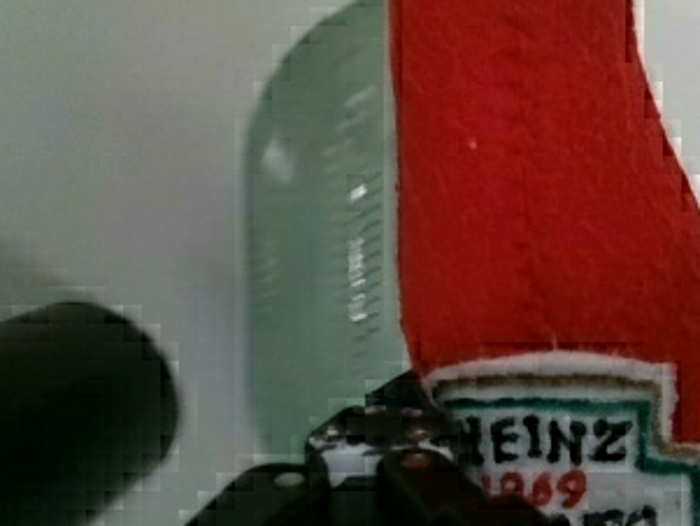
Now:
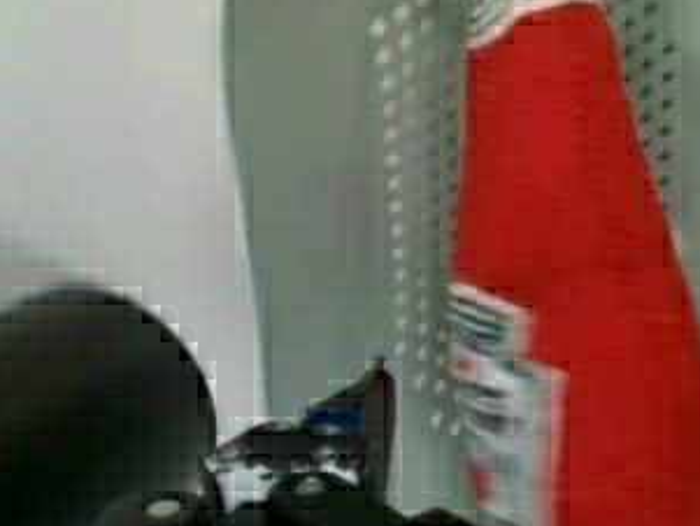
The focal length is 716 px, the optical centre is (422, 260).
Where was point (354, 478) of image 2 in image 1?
on the gripper
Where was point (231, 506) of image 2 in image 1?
on the gripper
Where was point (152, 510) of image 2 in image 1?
on the gripper
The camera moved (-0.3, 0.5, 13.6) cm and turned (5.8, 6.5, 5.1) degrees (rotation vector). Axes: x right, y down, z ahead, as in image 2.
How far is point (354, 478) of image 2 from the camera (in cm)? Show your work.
Match in image 1: it moves with the camera, so can't triangulate
Depth by eye: about 11.2 cm
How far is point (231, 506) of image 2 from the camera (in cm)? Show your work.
Match in image 1: it moves with the camera, so can't triangulate
Depth by eye: about 11.1 cm
